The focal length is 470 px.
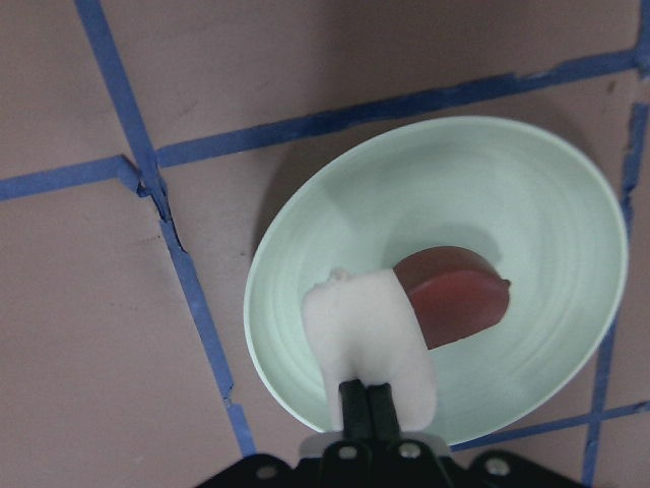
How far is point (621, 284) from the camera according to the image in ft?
0.801

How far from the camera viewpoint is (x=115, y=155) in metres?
0.218

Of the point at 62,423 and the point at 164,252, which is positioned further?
the point at 62,423

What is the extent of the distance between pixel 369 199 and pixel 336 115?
0.044m

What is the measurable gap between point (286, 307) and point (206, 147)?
0.302 ft

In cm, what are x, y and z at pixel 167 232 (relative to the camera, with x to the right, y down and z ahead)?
(-8.1, -0.7, 23.7)

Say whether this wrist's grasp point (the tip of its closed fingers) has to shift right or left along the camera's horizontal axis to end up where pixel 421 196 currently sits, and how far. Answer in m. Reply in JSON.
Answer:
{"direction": "right", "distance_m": 0.035}

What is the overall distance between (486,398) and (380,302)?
0.167 metres

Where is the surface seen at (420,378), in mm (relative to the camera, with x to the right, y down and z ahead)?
(31, 45, 159)

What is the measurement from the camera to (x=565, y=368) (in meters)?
0.273

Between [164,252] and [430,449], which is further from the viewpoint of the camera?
[164,252]

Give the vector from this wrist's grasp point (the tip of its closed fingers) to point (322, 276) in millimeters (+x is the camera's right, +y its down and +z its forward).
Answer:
(-15, -42, 89)

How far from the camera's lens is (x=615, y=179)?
9.74 inches

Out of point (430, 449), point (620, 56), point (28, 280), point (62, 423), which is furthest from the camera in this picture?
point (62, 423)

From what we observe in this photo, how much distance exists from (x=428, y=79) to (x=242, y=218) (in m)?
0.110

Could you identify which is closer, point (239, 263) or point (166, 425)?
point (239, 263)

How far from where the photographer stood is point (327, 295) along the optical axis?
167 millimetres

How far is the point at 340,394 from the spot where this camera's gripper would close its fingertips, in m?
0.016

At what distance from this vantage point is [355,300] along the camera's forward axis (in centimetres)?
16.6

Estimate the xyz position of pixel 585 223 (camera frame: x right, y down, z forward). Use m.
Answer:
(0.131, -0.012, 0.239)

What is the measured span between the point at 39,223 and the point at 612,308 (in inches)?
11.69

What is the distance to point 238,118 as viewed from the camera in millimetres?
215

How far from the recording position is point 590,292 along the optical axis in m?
0.256

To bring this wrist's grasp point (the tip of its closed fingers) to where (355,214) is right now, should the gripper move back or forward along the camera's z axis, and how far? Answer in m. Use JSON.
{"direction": "forward", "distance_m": 0.076}

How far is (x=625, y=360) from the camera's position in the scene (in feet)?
1.008

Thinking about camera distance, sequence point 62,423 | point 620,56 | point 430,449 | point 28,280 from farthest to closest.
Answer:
point 62,423, point 28,280, point 620,56, point 430,449

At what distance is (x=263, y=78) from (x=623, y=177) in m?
0.192
